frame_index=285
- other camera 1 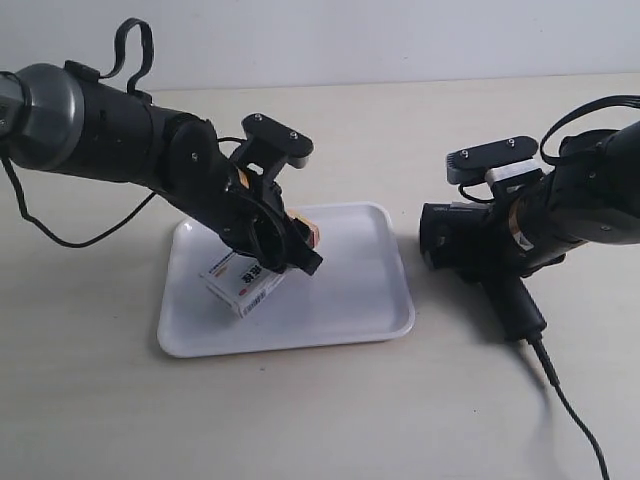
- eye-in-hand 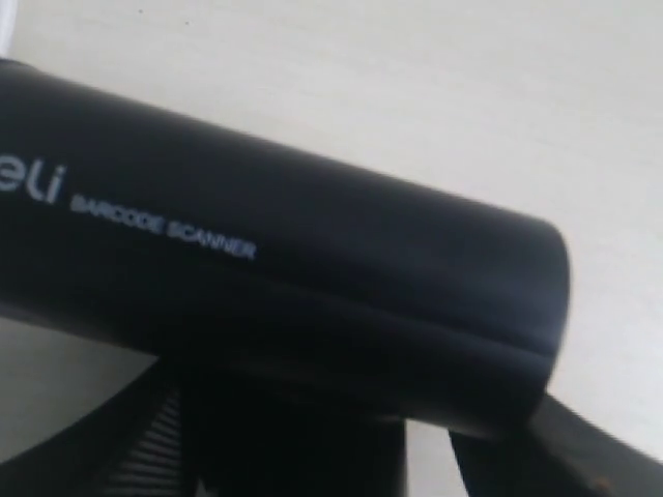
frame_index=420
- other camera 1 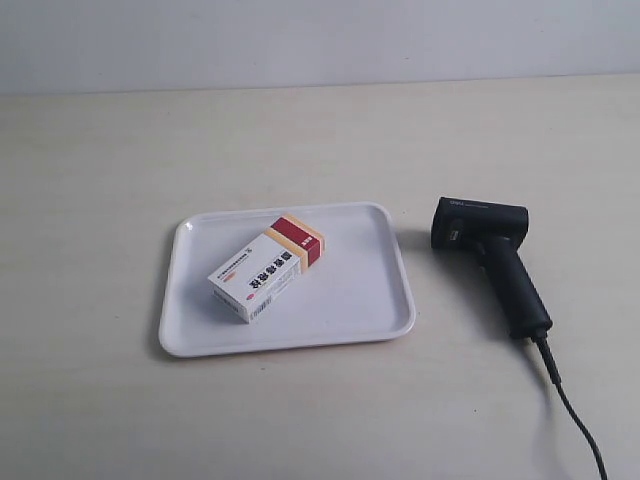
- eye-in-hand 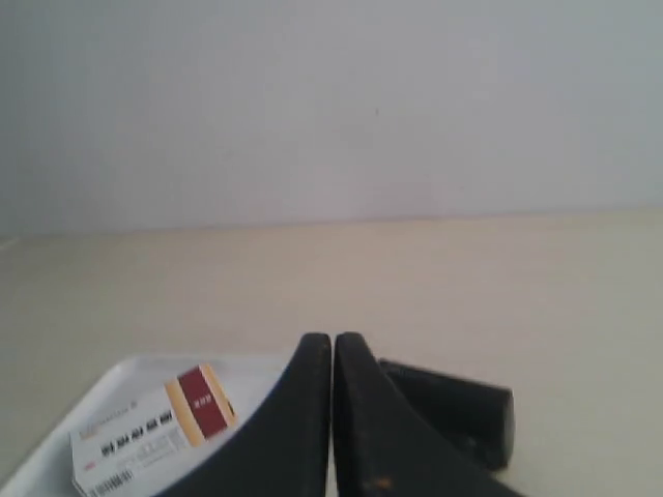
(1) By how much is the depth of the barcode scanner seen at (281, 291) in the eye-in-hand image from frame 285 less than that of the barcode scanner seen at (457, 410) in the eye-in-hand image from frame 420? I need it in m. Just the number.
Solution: 0.274
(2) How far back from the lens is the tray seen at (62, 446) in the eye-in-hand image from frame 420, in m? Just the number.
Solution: 0.454
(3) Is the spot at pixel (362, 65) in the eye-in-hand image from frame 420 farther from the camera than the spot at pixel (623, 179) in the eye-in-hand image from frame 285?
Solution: yes
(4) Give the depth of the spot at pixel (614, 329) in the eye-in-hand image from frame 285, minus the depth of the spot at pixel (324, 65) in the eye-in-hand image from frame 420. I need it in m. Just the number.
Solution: -0.486
